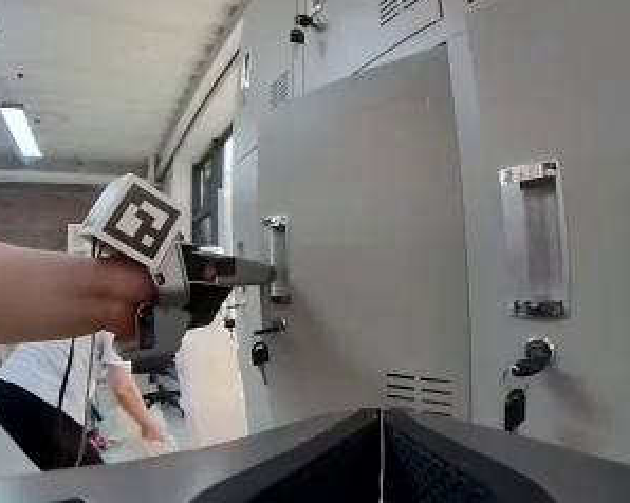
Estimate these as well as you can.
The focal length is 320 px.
Give the depth of point (451, 377) relative to the camera. Answer: 25.0 cm.
Find the depth of point (605, 271). Answer: 14.6 cm.
In terms of depth, which comes first from the camera: point (193, 341) or point (571, 273)? Answer: Point (571, 273).
